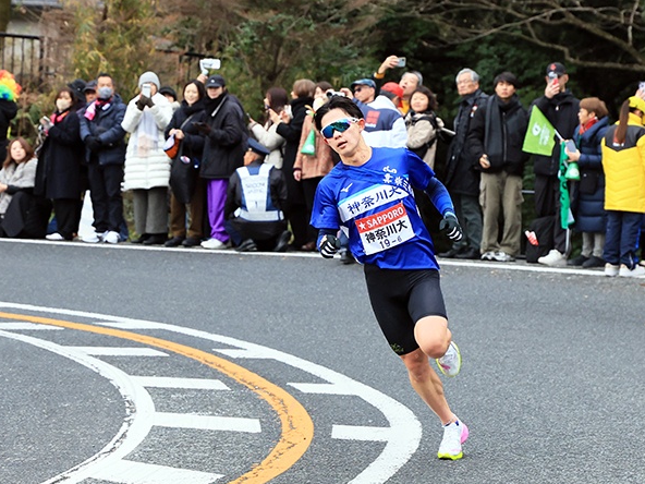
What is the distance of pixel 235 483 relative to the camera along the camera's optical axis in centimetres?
651

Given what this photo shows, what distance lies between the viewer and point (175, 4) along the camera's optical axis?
85.2ft

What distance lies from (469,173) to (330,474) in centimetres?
940

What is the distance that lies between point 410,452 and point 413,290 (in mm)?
840

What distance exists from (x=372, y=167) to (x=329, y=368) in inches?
104

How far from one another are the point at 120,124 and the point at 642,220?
6595mm

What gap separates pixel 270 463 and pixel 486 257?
8875 mm

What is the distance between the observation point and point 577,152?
14736 millimetres

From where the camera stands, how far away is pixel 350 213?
722 centimetres

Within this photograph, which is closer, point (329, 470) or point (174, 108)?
point (329, 470)

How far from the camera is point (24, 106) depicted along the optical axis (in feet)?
80.1

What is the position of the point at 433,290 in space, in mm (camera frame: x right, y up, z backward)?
(571, -250, -7136)

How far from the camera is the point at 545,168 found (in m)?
15.4

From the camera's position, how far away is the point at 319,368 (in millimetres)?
9546

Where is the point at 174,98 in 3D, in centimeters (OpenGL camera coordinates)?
(-194, 188, -1808)

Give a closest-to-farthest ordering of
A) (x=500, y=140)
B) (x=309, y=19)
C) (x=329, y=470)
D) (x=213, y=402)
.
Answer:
(x=329, y=470)
(x=213, y=402)
(x=500, y=140)
(x=309, y=19)

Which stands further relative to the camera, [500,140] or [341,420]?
[500,140]

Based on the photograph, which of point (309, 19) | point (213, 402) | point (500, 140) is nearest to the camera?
point (213, 402)

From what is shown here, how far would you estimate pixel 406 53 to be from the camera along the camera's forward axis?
27.8 m

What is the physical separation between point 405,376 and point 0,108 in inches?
419

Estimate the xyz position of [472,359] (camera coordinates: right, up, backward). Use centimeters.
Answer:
(108, -84, -993)

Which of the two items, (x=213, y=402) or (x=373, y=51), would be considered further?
(x=373, y=51)

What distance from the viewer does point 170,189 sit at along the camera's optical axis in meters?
17.0
